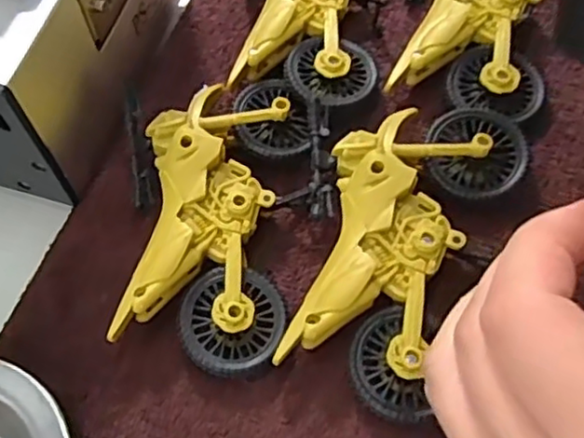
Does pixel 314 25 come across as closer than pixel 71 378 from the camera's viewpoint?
No

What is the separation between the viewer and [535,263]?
147 millimetres

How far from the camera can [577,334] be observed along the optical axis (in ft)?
0.445

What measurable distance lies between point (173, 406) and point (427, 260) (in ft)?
0.331

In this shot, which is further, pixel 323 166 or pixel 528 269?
pixel 323 166

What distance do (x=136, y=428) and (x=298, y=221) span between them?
0.097 meters

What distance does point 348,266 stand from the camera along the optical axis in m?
0.224

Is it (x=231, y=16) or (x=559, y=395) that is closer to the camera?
(x=559, y=395)

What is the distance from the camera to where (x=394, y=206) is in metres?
0.234

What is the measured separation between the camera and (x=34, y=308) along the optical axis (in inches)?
9.14

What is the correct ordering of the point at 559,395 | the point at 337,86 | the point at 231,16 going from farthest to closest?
1. the point at 231,16
2. the point at 337,86
3. the point at 559,395

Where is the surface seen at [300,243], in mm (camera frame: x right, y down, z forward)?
(3, 9, 249)

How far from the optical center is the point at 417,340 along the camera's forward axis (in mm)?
216

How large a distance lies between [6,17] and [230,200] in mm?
99

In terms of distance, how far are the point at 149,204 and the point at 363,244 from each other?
0.084 meters

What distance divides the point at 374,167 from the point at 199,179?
0.064 m

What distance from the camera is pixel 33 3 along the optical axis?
206mm

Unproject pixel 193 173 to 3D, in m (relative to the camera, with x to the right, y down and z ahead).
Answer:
(-0.037, -0.017, 0.238)

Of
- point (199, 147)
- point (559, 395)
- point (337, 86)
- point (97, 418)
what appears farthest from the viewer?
point (337, 86)

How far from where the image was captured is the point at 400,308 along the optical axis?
0.741 ft

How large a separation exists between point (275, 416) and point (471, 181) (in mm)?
115

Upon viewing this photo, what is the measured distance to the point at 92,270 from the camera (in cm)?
24.3

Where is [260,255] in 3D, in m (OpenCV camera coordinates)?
(-0.012, 0.014, 0.245)
